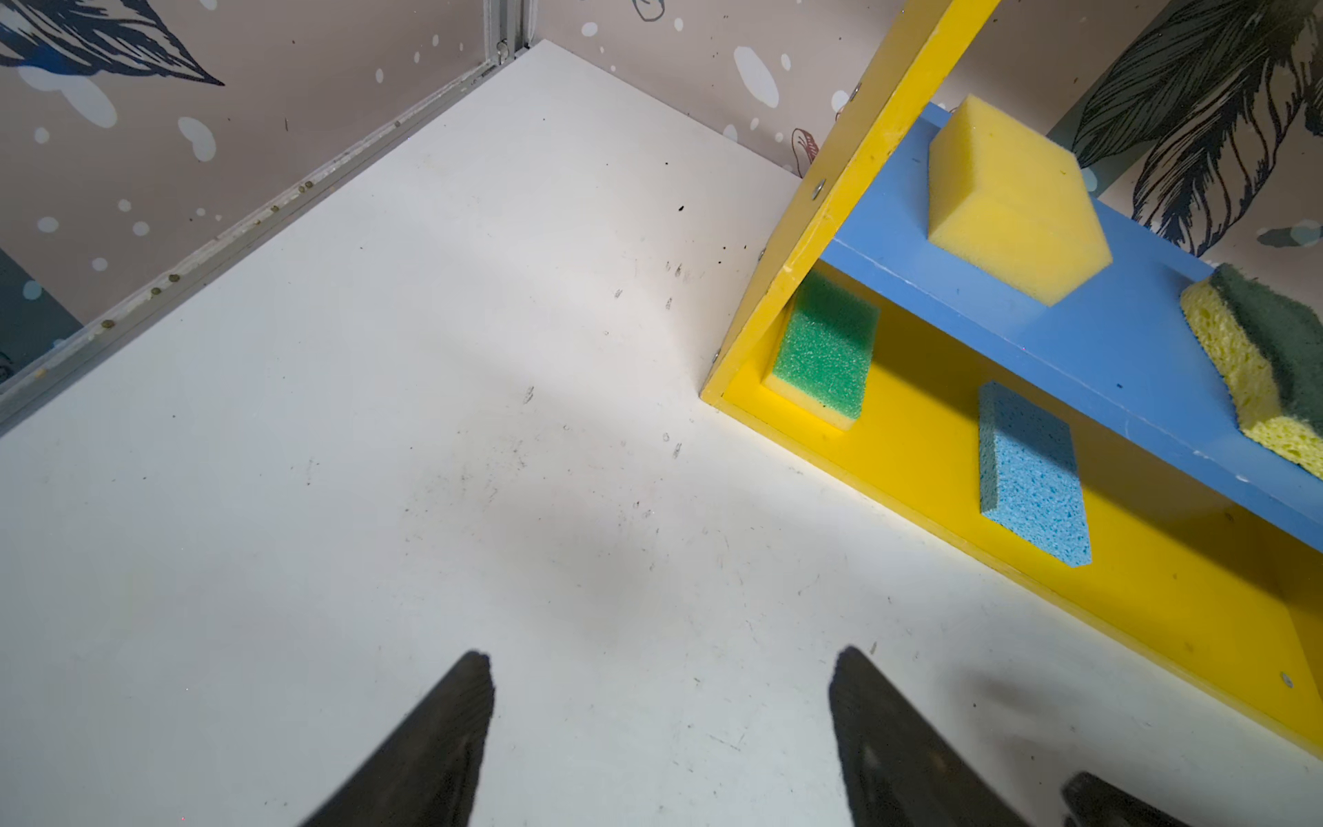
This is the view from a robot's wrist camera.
Check whether the green sponge at pixel (824, 357) measures more than 10 centimetres from side to side.
no
How far off is the blue sponge at pixel (1031, 495) from whoever took this picture? Round it. Say it as you would aloud.
thirty-three centimetres
